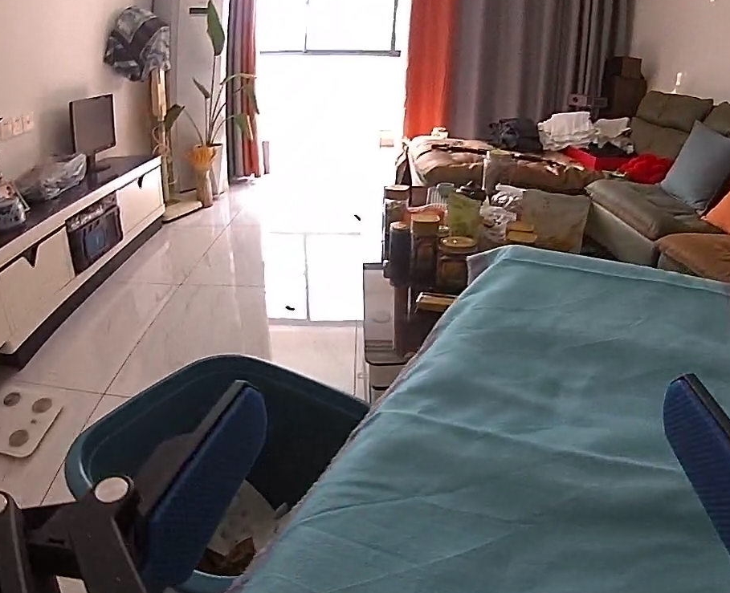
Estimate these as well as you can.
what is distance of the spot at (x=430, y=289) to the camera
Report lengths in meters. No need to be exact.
Roughly 1.2 meters.
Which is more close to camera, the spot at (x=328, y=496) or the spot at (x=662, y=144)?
The spot at (x=328, y=496).
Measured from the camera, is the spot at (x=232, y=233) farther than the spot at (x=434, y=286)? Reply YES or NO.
YES.
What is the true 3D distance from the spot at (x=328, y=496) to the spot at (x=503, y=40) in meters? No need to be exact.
Roughly 3.8 meters.
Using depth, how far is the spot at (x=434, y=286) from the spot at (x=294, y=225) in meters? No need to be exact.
Roughly 1.8 meters.
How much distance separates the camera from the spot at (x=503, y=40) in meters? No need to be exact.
Roughly 3.2 meters.
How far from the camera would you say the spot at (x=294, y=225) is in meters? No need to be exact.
Roughly 2.9 meters.
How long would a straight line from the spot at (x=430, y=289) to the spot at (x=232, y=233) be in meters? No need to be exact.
Roughly 1.9 meters.
